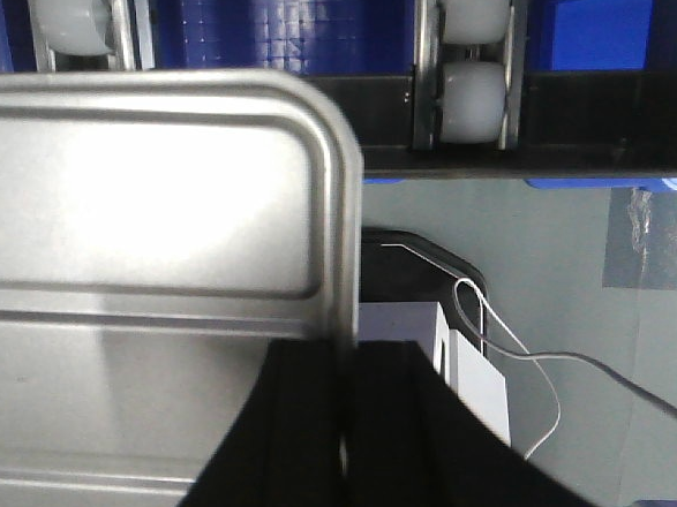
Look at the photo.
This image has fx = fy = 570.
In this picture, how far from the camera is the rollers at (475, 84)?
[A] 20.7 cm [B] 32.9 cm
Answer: A
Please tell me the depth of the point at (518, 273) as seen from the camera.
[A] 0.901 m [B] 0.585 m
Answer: A
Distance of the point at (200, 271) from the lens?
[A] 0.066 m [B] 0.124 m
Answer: B
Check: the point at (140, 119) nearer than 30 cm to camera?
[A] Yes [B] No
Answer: A
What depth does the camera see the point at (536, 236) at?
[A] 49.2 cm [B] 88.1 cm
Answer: B
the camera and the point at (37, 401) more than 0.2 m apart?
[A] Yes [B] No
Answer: B
